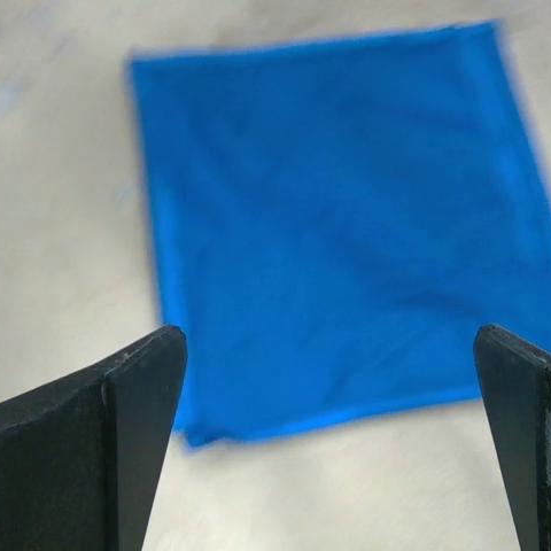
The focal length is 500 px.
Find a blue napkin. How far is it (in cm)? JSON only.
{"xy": [355, 224], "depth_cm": 31.1}
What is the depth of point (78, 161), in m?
0.321
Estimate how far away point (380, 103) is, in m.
0.334
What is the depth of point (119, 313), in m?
0.299
